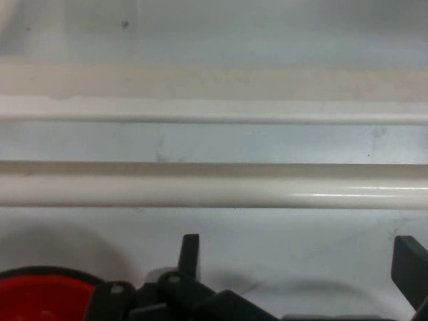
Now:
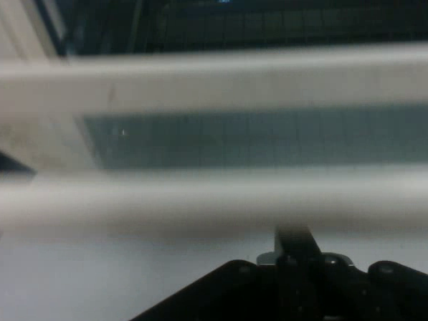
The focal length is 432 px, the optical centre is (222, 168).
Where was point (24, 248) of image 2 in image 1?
out of view
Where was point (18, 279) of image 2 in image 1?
out of view
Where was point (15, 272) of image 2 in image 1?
out of view
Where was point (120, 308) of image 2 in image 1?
[53, 8]
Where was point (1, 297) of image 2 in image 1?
out of view
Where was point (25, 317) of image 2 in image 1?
out of view
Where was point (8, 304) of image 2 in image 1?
out of view
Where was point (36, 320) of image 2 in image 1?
out of view
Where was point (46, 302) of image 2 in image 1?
out of view
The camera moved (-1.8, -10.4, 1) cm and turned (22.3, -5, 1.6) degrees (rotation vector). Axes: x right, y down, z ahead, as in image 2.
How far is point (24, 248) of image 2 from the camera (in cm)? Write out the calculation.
Match in image 1: out of view, so can't triangulate
Depth by eye ≈ 43.1 cm
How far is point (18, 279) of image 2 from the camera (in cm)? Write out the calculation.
Match in image 1: out of view, so can't triangulate
Depth by eye ≈ 41.0 cm
